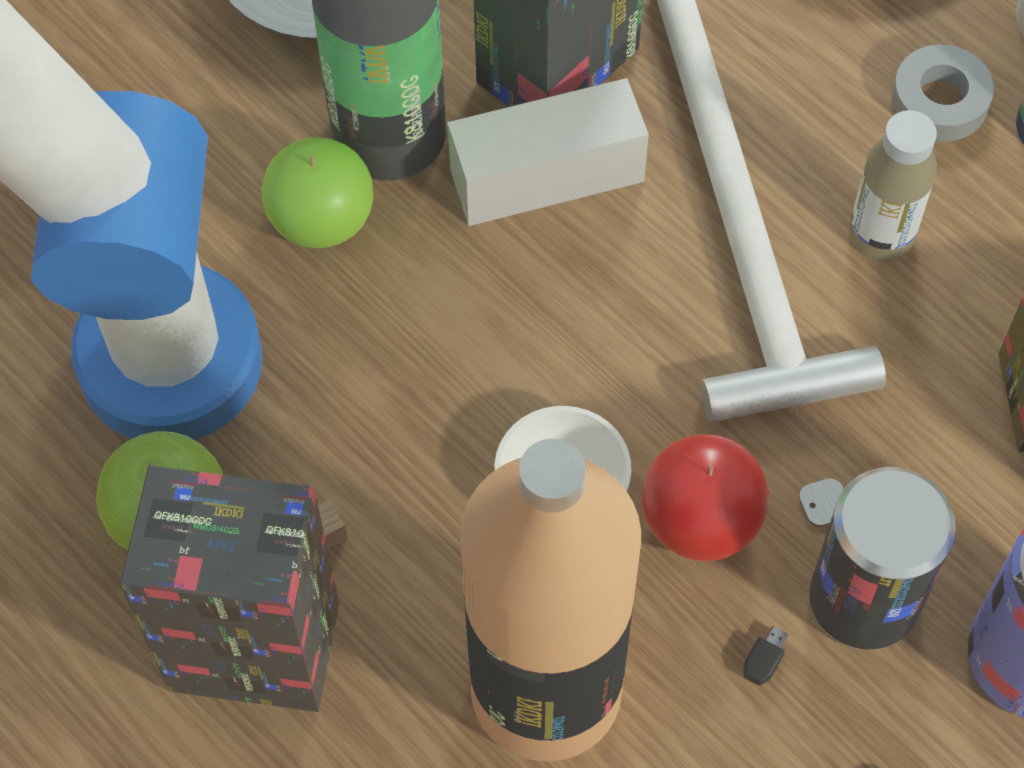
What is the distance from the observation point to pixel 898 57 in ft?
4.76

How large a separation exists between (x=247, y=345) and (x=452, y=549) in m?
0.18

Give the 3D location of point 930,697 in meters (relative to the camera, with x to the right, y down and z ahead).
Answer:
(0.243, 0.182, 1.252)

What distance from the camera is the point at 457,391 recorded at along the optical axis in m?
1.34

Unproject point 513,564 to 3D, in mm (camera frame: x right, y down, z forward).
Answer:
(1, 85, 1014)

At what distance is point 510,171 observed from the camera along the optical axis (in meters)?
1.35

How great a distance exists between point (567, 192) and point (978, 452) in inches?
12.15

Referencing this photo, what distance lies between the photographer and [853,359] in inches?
52.00

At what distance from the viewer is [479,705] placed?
3.989 ft

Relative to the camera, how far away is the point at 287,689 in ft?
4.00

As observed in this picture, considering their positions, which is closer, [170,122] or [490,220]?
[170,122]

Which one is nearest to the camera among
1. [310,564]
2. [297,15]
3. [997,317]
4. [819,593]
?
[310,564]

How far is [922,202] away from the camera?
1.33 meters

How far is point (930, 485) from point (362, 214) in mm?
403

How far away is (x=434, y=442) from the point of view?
4.352 feet

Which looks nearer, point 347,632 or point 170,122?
point 170,122

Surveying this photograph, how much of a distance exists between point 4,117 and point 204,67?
0.41 meters

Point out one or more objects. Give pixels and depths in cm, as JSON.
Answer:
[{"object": "plug", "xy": [765, 656], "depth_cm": 125.0}, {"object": "block", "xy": [548, 151], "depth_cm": 135.4}]
